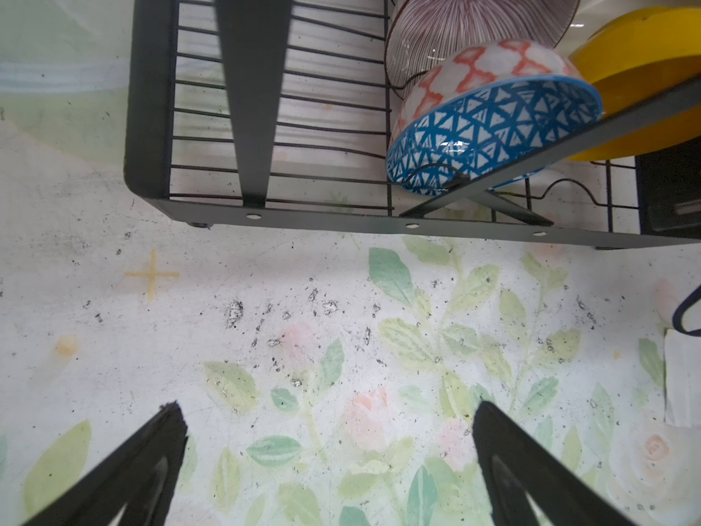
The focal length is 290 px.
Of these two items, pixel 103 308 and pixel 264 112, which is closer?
pixel 264 112

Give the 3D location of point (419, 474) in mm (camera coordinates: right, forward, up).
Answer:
(53, 240, -154)

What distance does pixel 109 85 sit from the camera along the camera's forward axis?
0.19m

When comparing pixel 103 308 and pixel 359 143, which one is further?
pixel 359 143

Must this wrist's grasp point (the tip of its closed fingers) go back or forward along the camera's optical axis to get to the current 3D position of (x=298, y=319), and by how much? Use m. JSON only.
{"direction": "forward", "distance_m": 0.123}

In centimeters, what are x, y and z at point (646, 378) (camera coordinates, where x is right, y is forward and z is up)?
(29.0, 31.4, -10.6)

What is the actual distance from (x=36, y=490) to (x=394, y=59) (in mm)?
356

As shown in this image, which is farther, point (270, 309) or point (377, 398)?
point (377, 398)

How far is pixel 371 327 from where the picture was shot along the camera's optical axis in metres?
0.23

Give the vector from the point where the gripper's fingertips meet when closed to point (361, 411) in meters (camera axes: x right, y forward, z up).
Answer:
(0.014, 0.134, -0.057)

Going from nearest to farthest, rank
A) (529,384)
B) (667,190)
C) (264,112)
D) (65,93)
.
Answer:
(264,112), (65,93), (667,190), (529,384)

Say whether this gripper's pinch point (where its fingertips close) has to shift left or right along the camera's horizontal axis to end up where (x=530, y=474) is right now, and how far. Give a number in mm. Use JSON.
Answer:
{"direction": "right", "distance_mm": 51}

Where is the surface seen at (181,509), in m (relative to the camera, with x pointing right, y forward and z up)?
(-0.111, 0.191, -0.150)

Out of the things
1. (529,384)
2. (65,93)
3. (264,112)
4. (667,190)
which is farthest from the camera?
(529,384)

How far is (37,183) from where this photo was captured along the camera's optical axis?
0.17 metres

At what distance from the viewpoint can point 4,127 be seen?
0.17 m

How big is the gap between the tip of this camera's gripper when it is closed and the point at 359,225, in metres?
0.13

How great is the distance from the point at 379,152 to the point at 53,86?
231mm

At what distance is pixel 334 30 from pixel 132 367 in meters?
0.28

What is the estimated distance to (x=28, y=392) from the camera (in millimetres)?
170

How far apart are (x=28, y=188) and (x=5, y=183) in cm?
1.2

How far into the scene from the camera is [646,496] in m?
0.30

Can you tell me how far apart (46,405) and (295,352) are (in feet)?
0.51

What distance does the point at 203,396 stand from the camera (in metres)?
0.20

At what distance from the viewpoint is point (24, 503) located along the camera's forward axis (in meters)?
0.17

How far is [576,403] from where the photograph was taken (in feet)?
0.94
